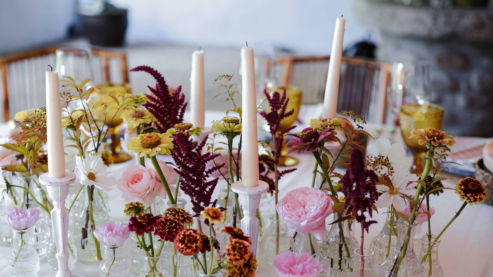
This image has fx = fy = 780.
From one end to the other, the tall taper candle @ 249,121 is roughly 0.18 meters.
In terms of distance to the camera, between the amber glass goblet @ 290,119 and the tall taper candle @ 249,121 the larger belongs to the amber glass goblet.
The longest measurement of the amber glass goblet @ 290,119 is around 0.16 meters.
